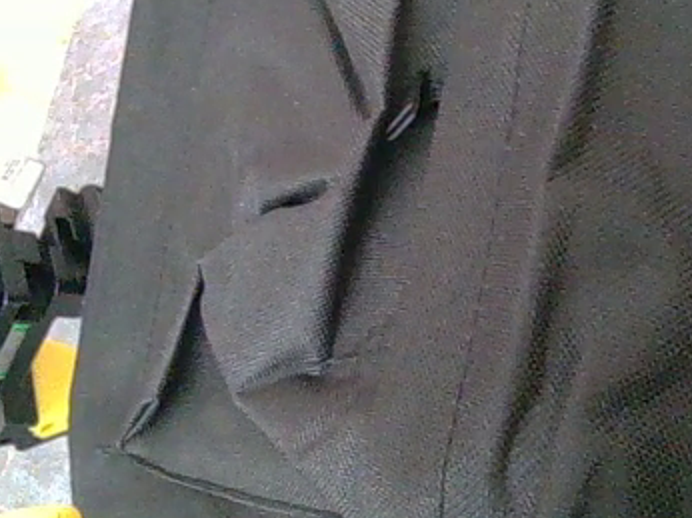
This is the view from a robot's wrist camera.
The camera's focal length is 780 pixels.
[request] Need depth of the spot at pixel x=275, y=209 from the camera. (Unit: cm) Roughly is fine.
[reply] 22
[request] From the camera's point of view, is the spot at pixel x=23, y=503 or the spot at pixel x=89, y=295 farther away?
[reply] spot at pixel x=23, y=503
[request] What's the camera depth reading for the spot at pixel x=139, y=331? (Unit: cm) Roughly is fine.
[reply] 27
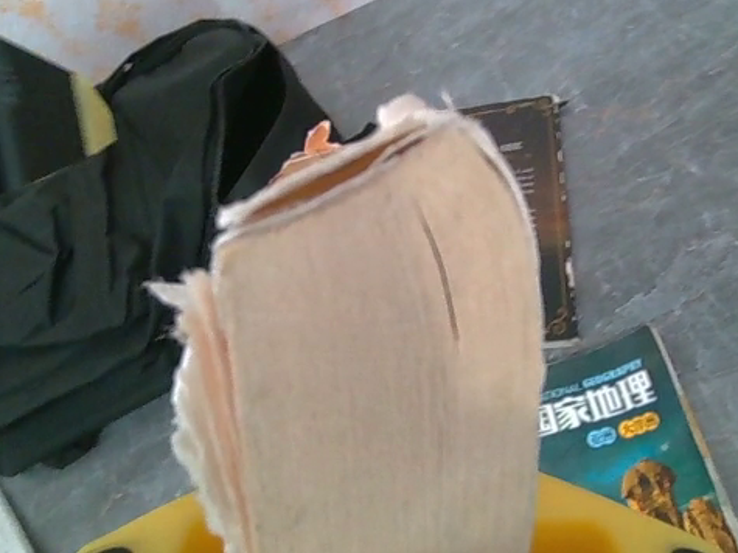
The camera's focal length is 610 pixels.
[request] Need depth of the spot at pixel x=19, y=275 from the camera. (Unit: cm) Roughly is fine.
[reply] 51
[request] What's the camera depth reading for the spot at pixel x=115, y=260? (Unit: cm) Roughly is fine.
[reply] 47
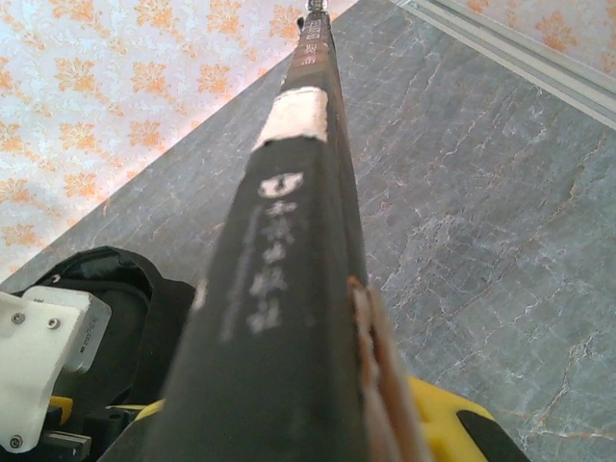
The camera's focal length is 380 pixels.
[request] Need depth of the spot at pixel x=342, y=14 from the camera. (Unit: cm) Roughly is fine.
[reply] 58
[request] What's the camera depth reading for the spot at pixel x=595, y=264? (Unit: cm) Roughly is fine.
[reply] 28
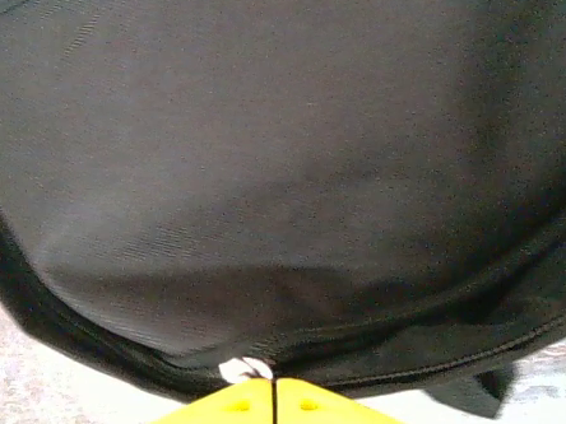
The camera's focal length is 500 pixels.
[request] Need depth of the spot at pixel x=78, y=399 from the camera. (Unit: cm) Roughly is fine.
[reply] 32
[request] What's the camera depth reading for the spot at pixel x=416, y=414? (Unit: cm) Roughly is fine.
[reply] 22
